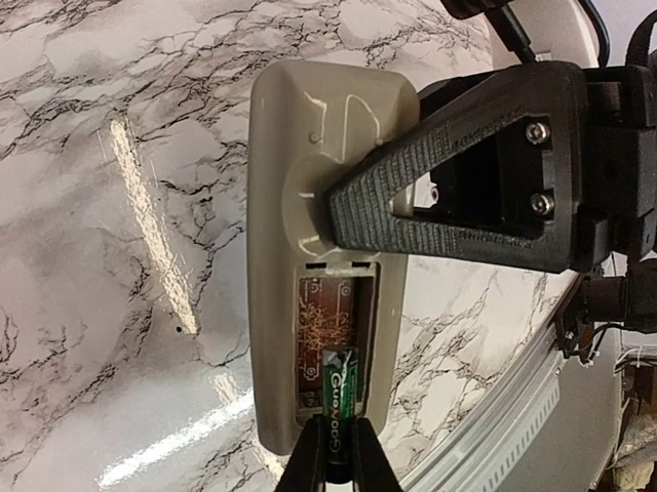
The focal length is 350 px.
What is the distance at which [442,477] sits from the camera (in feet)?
0.79

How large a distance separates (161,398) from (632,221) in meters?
0.21

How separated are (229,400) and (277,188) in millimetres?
132

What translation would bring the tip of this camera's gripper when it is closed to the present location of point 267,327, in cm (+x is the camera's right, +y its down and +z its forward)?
(-2.0, -3.2, 0.2)

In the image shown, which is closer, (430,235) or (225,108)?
(430,235)

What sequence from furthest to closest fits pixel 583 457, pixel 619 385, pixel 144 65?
pixel 619 385, pixel 583 457, pixel 144 65

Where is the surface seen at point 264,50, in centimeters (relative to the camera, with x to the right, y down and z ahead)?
(-4.5, -13.0, 19.4)

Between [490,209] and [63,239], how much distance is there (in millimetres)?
187

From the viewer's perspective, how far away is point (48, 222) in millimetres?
128

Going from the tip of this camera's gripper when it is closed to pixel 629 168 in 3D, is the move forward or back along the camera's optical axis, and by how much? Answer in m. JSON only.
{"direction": "back", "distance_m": 0.019}

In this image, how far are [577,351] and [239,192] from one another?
0.46 metres

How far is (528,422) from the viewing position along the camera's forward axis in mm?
314

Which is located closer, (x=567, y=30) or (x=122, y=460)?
(x=567, y=30)

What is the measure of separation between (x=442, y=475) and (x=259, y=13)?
381 millimetres

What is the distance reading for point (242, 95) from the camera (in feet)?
0.61

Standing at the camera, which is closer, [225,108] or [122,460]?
[122,460]

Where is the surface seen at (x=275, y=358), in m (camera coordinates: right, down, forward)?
(-0.017, 0.031, 0.097)

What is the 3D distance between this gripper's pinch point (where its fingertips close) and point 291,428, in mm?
20

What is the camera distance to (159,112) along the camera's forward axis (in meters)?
0.16

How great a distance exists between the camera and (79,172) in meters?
0.14

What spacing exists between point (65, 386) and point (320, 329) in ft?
0.44

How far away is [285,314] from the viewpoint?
94 mm

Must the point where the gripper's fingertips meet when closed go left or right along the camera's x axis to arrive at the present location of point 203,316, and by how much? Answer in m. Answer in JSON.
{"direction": "left", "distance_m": 0.068}

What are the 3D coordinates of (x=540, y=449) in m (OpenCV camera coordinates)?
(0.256, 0.244, 0.332)

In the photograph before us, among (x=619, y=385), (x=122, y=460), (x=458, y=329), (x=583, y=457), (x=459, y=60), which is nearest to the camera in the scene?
(x=122, y=460)

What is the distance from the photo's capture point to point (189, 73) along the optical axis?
0.17 metres

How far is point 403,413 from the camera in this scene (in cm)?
22.5
